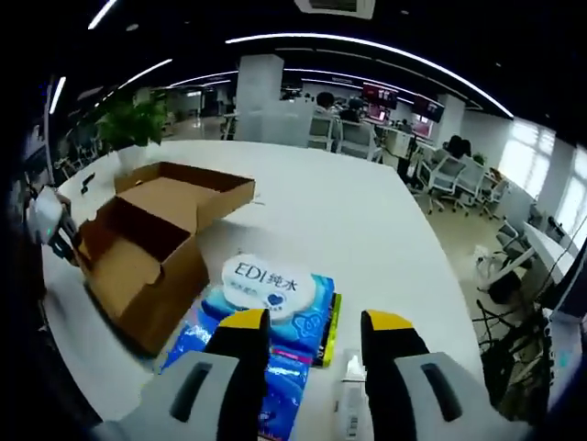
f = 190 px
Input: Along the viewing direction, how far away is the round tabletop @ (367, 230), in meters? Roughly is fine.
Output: That's 0.43 m.
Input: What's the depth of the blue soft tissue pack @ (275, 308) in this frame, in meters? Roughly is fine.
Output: I'd estimate 0.18 m.
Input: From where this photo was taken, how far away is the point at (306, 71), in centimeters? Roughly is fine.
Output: Approximately 414 cm.
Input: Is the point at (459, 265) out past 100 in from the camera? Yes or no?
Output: no
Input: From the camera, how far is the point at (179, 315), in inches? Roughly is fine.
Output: Close to 8 in.
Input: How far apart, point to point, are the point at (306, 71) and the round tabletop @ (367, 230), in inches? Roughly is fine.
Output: Straight line: 223 in.
